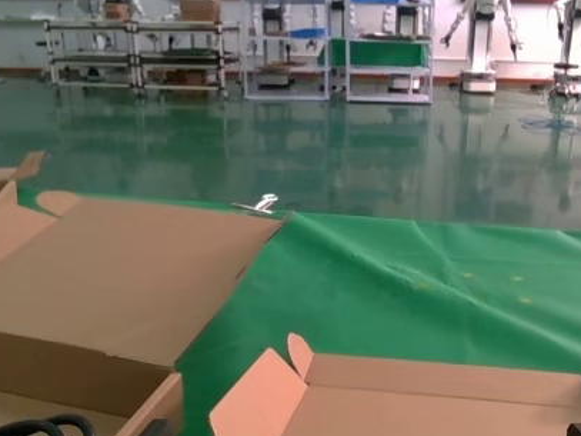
How far does the camera sit from the point at column 84, row 183?
[A] 0.3 m [B] 3.1 m [C] 0.7 m [D] 1.4 m
=> [B]
Looking at this photo, what's the depth of the point at column 317, row 102?
[A] 3.2 m [B] 8.6 m [C] 5.2 m
=> [C]
Please identify which of the point at column 336, row 126 and the point at column 356, row 389 is nearest the camera.
[A] the point at column 336, row 126 [B] the point at column 356, row 389
=> [B]
For this image, determine the depth of the point at column 403, row 212.
[A] 0.7 m [B] 0.4 m [C] 1.4 m [D] 2.7 m
=> [D]
What's the camera depth reading for the point at column 411, row 26?
[A] 9.2 m [B] 4.8 m
=> [B]
